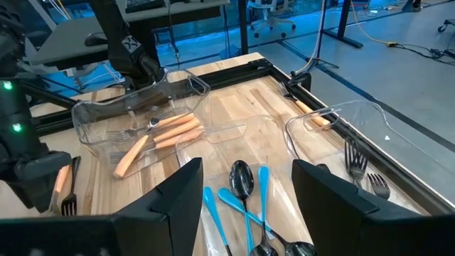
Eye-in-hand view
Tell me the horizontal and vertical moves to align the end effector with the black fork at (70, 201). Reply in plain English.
For the TCP to aim directly at the black fork at (70, 201), the required in-plane correction is 30.5 centimetres left and 21.5 centimetres down.
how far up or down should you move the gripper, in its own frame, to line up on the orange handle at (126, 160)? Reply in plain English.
The up/down offset of the orange handle at (126, 160) from the tool axis, in the gripper frame, is 16.6 centimetres down.
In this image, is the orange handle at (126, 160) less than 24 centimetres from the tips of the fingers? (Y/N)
N
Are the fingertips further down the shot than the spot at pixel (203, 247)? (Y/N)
N.
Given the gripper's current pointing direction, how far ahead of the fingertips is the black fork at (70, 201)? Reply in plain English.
Projected onto the approach axis, the distance from the fingertips to the black fork at (70, 201) comes to 24.2 centimetres.
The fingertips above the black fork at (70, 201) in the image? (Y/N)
Y.
